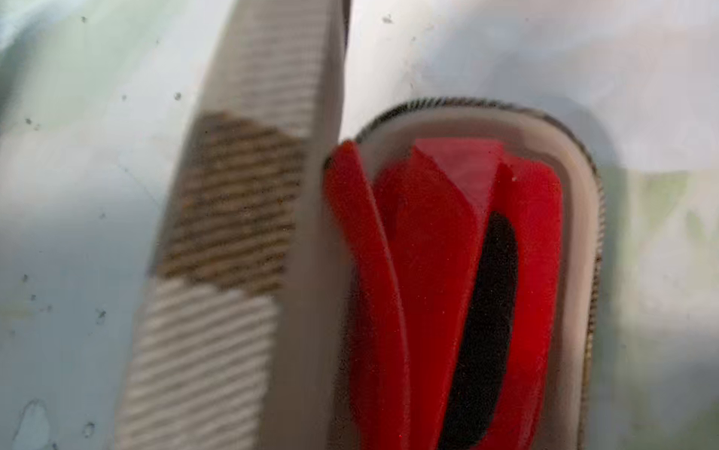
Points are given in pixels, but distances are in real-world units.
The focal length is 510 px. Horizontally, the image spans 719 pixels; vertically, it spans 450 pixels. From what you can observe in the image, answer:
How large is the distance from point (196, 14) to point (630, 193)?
0.582 ft

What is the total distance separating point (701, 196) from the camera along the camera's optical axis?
0.101 metres

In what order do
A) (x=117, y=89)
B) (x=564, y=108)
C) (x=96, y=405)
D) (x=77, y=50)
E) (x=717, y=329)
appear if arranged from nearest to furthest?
1. (x=717, y=329)
2. (x=564, y=108)
3. (x=96, y=405)
4. (x=117, y=89)
5. (x=77, y=50)

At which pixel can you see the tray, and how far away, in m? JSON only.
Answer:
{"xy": [579, 277], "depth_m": 0.098}

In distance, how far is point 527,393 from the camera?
0.090 metres

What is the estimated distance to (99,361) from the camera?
198 millimetres

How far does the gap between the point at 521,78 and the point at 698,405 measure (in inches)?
3.45

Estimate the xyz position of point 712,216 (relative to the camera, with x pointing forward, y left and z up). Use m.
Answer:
(0.099, -0.078, 0.002)

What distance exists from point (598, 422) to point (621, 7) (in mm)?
97

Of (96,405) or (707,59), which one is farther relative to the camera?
(96,405)

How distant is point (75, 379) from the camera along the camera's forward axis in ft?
0.664

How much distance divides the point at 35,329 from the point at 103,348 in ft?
0.132

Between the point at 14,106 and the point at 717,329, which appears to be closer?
the point at 717,329

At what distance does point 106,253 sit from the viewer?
0.693 ft

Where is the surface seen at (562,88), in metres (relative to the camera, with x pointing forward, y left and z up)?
(0.127, -0.053, 0.033)

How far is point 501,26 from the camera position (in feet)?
0.466

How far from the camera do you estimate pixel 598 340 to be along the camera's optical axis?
0.347 ft

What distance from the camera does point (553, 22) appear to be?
0.437 ft
